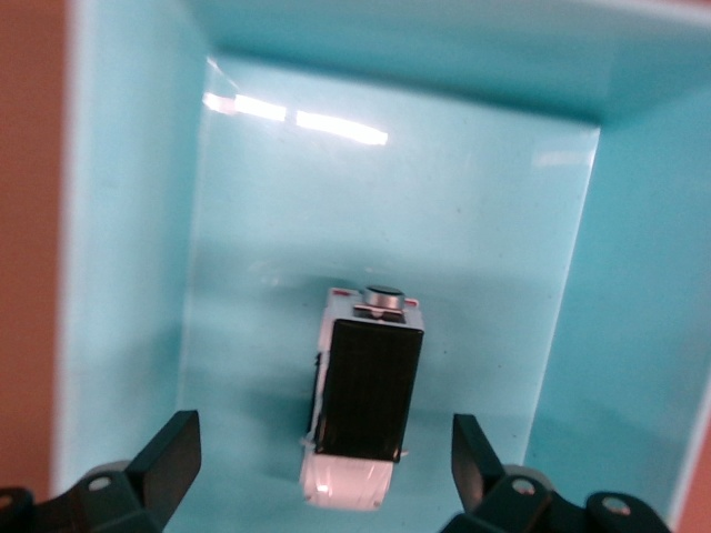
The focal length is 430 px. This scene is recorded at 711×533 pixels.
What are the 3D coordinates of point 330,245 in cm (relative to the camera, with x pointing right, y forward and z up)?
(-1.6, 24.5, 1.3)

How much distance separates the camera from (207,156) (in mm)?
232

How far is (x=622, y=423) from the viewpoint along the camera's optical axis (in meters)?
0.21

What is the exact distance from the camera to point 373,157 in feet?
0.78

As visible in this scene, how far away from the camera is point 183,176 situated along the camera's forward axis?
0.22m

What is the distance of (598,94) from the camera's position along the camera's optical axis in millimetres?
205

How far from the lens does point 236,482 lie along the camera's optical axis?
26.6 centimetres

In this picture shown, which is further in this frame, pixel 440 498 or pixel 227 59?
pixel 440 498

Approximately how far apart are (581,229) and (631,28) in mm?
126

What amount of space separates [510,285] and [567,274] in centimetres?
3.6

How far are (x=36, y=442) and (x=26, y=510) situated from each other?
196 mm

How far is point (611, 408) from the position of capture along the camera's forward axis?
0.22 meters

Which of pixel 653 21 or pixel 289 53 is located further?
pixel 289 53

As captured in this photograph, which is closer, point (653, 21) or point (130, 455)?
point (653, 21)

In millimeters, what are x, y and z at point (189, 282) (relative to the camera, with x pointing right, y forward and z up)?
(-96, 243, -8)

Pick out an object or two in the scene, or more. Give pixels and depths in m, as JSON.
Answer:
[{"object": "jeep", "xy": [364, 395], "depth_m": 0.204}]

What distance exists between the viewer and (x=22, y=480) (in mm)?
256

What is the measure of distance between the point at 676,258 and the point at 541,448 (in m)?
0.14
